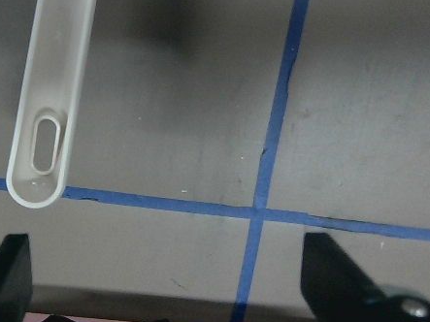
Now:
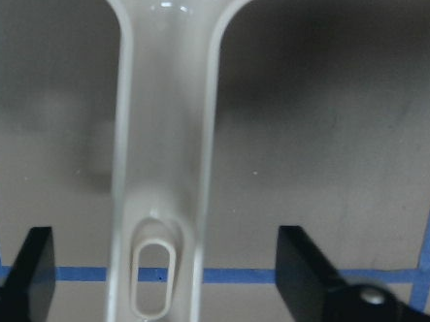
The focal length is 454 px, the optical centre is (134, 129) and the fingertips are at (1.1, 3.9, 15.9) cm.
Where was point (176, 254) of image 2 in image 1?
[61, 129]
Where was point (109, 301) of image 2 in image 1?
[11, 152]
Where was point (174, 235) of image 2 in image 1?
[61, 118]
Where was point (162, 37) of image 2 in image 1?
out of view
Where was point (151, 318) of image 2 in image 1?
[42, 173]
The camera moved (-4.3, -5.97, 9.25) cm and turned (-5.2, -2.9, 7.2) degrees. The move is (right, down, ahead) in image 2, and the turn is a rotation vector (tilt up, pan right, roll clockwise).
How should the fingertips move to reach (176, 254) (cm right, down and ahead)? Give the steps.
In image 1: (61, 129)
Lens distortion: small
Corrected for the turn = (61, 129) rotated by (5.2, 2.9, -7.2) degrees = (82, 96)
Parallax in y = 96 - 254 = -158 px
Pixels from centre = 96 - 129 = -33 px
Depth = (focal length * move down - pixels from centre * move ahead) / parallax = (454 * (-5.97) - (-33) * 9.25) / (-158) = (-2710.38 - (-305.25)) / (-158) = -2405.13 / (-158) = 15.2 cm
Right of the camera = (x - centre x) * depth / focal length = (176 - 134) * 15.2 / 454 = 1.4 cm
Down from the camera = (y - centre y) * depth / focal length = (254 - 129) * 15.2 / 454 = 4.2 cm
Offset = (right, down, depth) - fingertips = (1.4, 4.2, 15.2) - (1.1, 3.9, 15.9) = (0.3, 0.3, -0.7) cm
Between the fingers? yes
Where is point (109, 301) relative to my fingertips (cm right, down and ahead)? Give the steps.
In image 1: (11, 152)
Lens distortion: small
Corrected for the turn = (11, 152) rotated by (5.2, 2.9, -7.2) degrees = (37, 124)
Parallax in y = 124 - 301 = -177 px
Pixels from centre = 124 - 129 = -5 px
Depth = (focal length * move down - pixels from centre * move ahead) / parallax = (454 * (-5.97) - (-5) * 9.25) / (-177) = (-2710.38 - (-46.25)) / (-177) = -2664.13 / (-177) = 15.1 cm
Right of the camera = (x - centre x) * depth / focal length = (109 - 134) * 15.1 / 454 = -0.8 cm
Down from the camera = (y - centre y) * depth / focal length = (301 - 129) * 15.1 / 454 = 5.7 cm
Offset = (right, down, depth) - fingertips = (-0.8, 5.7, 15.1) - (1.1, 3.9, 15.9) = (-1.9, 1.8, -0.8) cm
Between the fingers? maybe
